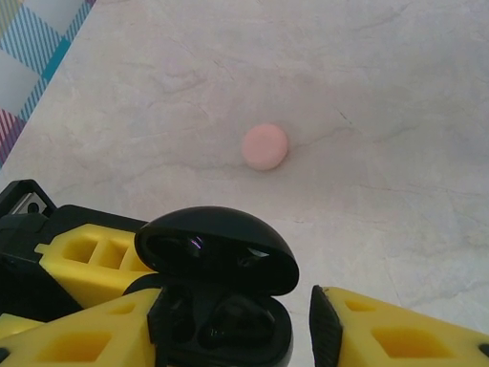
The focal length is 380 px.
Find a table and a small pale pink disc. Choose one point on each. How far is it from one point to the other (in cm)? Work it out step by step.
Table: pixel (391, 79), depth ≈ 36.9 cm
Small pale pink disc: pixel (265, 147), depth ≈ 38.1 cm
Offset across the image ≈ 14.1 cm
Depth offset = 38.1 - 36.9 = 1.2 cm
Straight-line distance = √(offset across the image² + depth offset²) = √(14.1² + 1.2²) = 14.2 cm
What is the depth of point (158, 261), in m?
0.110
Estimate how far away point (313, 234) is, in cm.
34.5
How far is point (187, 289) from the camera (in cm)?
10.4
